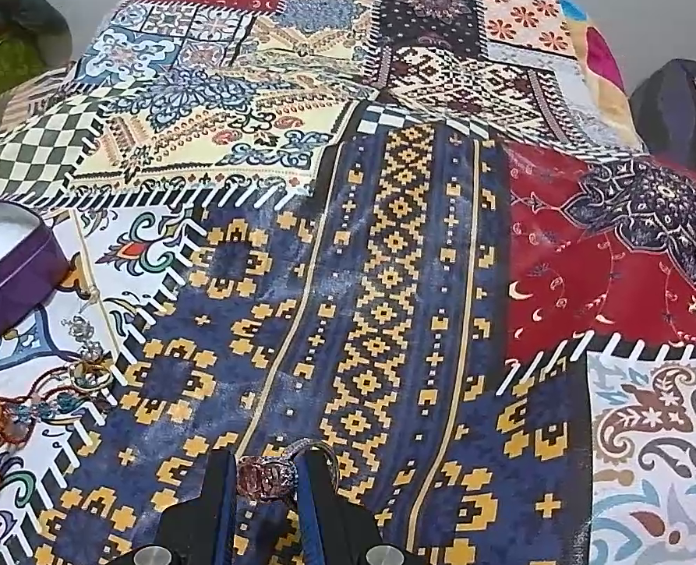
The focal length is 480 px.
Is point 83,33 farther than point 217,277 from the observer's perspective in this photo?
Yes

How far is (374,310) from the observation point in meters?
0.205

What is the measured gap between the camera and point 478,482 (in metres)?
0.125

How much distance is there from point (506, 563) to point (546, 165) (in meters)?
0.205

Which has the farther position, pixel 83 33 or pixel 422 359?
pixel 83 33

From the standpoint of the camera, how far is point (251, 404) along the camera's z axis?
6.69 inches

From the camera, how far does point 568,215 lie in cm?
22.2

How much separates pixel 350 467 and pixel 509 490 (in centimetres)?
5.9

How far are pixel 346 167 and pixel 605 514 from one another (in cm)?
18.9

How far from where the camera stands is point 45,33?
1.326 m

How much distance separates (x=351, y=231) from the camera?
22.1cm

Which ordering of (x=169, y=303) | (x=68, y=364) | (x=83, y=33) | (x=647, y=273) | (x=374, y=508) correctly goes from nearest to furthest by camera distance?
(x=374, y=508) < (x=647, y=273) < (x=68, y=364) < (x=169, y=303) < (x=83, y=33)

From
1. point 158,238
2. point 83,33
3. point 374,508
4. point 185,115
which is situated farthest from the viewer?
point 83,33

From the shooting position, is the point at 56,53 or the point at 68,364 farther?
the point at 56,53

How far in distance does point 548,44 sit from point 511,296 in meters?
0.535

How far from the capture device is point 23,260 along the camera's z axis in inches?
7.57

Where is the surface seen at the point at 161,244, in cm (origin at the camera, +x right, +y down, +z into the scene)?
(-9.5, -2.1, 23.6)

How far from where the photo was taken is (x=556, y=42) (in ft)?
1.837

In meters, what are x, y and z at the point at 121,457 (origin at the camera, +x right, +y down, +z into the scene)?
(-0.080, 0.063, 0.151)

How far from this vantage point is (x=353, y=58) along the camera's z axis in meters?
0.546

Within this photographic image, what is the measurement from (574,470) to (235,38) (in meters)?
0.635

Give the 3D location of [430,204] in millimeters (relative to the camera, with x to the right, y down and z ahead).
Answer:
(40, -37, 227)

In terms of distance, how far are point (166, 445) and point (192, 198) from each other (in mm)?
133
